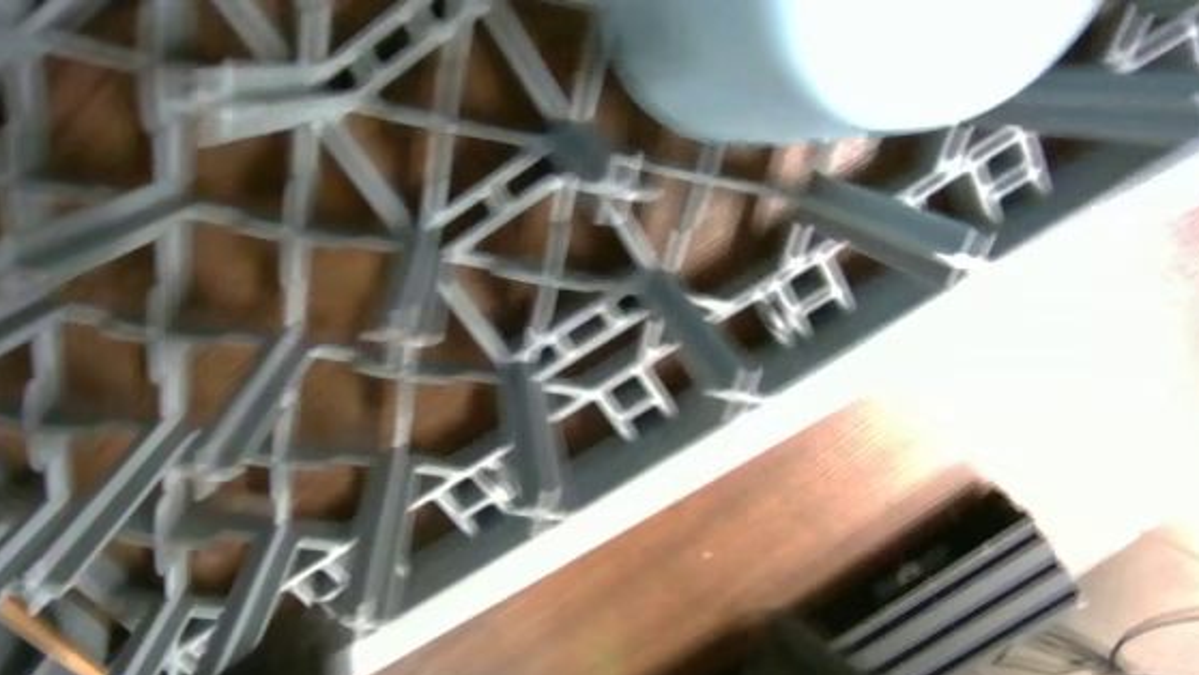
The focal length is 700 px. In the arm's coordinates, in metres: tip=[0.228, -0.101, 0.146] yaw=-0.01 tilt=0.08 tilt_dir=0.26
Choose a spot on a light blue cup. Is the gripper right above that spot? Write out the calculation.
Light blue cup: pixel (843, 52)
Where the gripper would land: (503, 316)
Offset right in the picture ≈ 0.051 m
Offset up in the picture ≈ 0.075 m
Picture right, in the arm's axes = (cos(yaw), sin(yaw)) = (cos(-0.01), sin(-0.01)) = (1.000, -0.010)
Picture up, in the arm's axes = (-sin(yaw), cos(yaw)) = (0.010, 1.000)
Move = offset right × picture right + offset up × picture up = 0.051 × (1.000, -0.010) + 0.075 × (0.010, 1.000) = (0.052, 0.074) m
Target = tip + move = (0.228, -0.101) + (0.052, 0.074) = (0.280, -0.027) m
Length of the move = √(0.052² + 0.074²) = 0.090 m
Lined up (within 0.02 m)? 0.090 ≥ 0.02, so no
